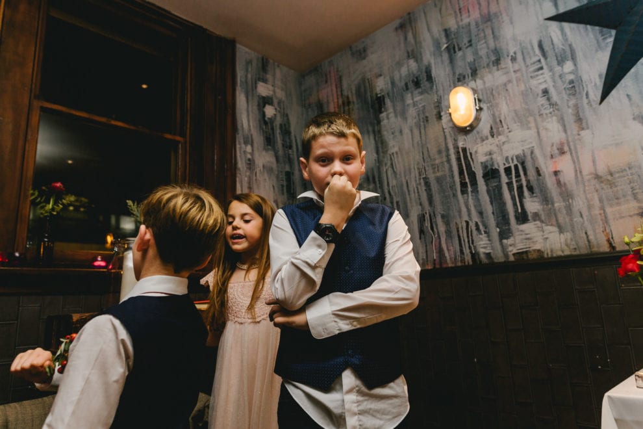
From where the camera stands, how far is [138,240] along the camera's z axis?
1.17 meters

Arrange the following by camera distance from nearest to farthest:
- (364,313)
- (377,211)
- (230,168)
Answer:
(364,313) < (377,211) < (230,168)

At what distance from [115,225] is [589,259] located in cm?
294

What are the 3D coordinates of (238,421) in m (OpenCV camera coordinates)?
(-0.36, 0.89, 1.78)

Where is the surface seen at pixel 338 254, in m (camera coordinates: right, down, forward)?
(0.05, 0.12, 1.28)

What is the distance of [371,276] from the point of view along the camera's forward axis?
1.26 meters

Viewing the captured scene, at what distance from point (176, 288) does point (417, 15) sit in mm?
2914

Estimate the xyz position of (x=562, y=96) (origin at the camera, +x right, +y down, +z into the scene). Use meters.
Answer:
(1.39, -0.68, 2.37)

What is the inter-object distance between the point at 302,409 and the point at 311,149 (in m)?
0.79

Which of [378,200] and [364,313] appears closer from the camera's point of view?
[364,313]

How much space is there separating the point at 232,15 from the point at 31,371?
299 centimetres

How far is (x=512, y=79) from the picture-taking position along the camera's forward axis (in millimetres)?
2588

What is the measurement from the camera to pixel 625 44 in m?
2.19

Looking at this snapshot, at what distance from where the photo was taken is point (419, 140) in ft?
9.96

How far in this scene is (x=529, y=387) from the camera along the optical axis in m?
2.27

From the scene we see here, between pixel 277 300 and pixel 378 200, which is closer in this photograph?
pixel 277 300

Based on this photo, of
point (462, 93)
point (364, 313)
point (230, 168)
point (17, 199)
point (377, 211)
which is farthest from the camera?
point (230, 168)

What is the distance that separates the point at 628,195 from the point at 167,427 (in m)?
2.33

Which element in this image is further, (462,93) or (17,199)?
(462,93)

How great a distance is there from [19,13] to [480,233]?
314 cm

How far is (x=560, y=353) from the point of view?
86.0 inches

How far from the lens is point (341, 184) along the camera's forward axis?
123cm

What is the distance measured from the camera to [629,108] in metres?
2.15
